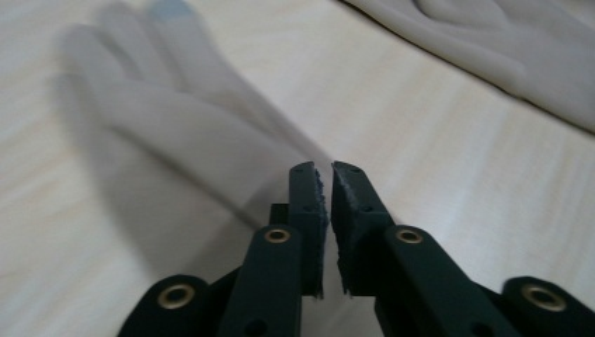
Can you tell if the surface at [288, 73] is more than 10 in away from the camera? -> Nope.
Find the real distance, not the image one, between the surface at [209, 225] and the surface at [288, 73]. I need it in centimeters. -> 9.3 cm.
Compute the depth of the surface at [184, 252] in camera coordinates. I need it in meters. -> 0.125 m.
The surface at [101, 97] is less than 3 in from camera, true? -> Nope.
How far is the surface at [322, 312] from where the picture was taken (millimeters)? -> 120 mm.
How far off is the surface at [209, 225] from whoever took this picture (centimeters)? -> 13.0 cm.
